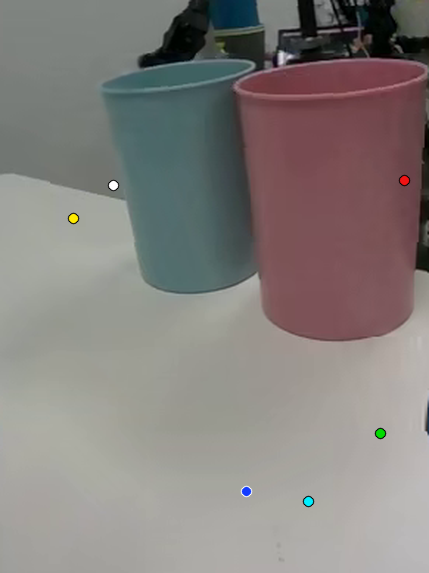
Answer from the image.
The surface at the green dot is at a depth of 42 cm.
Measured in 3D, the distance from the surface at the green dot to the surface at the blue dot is 11 cm.
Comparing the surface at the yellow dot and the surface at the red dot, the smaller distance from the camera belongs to the surface at the red dot.
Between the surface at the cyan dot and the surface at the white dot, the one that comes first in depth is the surface at the cyan dot.
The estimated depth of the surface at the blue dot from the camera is 39 cm.
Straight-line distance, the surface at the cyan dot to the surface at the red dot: 26 cm.
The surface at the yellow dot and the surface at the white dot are 119 cm apart.
